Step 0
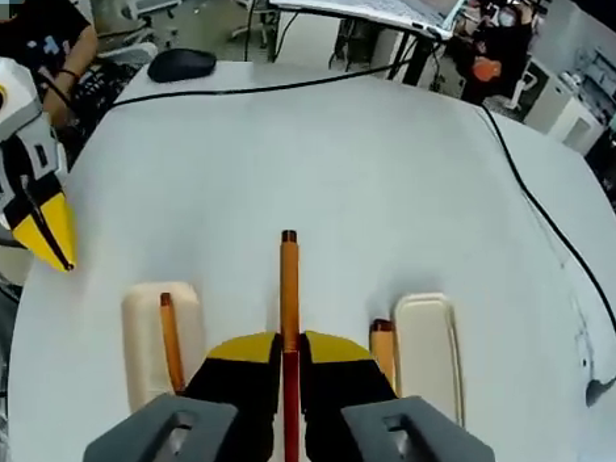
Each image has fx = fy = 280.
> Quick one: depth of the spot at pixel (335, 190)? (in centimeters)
Around 24.1 centimetres
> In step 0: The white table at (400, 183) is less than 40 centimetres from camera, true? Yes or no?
Yes
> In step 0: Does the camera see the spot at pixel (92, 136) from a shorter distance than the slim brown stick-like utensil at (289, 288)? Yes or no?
No
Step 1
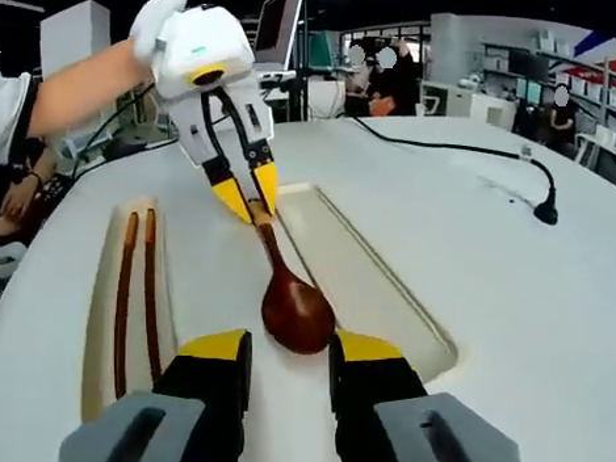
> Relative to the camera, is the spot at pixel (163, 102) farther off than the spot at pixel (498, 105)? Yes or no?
No
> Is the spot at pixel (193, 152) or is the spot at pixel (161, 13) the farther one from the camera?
The spot at pixel (193, 152)
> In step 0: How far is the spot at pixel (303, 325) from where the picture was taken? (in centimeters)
Around 17.6 centimetres
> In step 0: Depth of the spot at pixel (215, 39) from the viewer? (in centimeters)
Around 196.0 centimetres
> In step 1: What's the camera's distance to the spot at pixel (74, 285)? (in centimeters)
Around 16.5 centimetres
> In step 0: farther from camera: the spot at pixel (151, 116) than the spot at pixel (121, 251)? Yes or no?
Yes
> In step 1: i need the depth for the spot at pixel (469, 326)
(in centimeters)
Around 14.9 centimetres
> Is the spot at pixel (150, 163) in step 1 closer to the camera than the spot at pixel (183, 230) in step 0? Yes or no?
No
